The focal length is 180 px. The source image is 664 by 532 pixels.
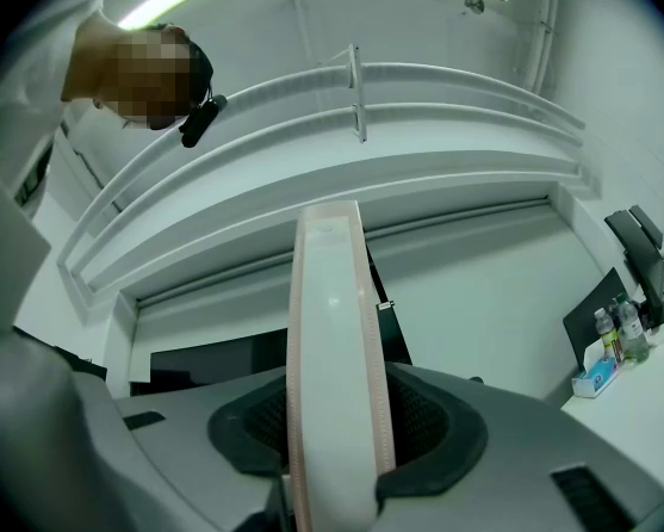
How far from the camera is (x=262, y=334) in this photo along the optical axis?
1.070ft

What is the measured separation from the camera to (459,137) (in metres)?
0.802

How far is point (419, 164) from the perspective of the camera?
2.949ft

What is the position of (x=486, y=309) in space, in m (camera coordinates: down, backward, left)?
(0.191, -0.629, -0.694)

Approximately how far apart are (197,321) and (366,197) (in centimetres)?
114.6

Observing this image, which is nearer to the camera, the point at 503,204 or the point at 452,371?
the point at 452,371

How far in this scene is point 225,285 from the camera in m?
0.985

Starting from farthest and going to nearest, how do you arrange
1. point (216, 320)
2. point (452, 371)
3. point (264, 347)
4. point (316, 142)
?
point (216, 320) → point (316, 142) → point (452, 371) → point (264, 347)

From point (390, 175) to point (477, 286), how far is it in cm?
74.9

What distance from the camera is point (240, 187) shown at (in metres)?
0.887

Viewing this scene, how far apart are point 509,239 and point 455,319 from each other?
27.07 inches

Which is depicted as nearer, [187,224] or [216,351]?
[216,351]

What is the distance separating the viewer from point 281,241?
3.086 feet

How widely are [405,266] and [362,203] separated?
0.372m

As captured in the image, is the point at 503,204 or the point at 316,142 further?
the point at 503,204

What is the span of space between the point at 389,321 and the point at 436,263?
2.190 feet

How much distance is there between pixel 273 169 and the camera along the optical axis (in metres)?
0.857

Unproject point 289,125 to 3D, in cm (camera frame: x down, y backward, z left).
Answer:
(-62.2, -69.0, 20.0)

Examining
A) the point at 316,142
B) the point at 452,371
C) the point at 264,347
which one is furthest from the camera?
the point at 316,142

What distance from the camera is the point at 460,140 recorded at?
0.810 metres

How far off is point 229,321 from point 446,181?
1.383 meters

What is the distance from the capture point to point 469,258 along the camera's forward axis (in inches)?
30.86

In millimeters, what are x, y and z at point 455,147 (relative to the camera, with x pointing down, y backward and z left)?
(-731, -836, -729)
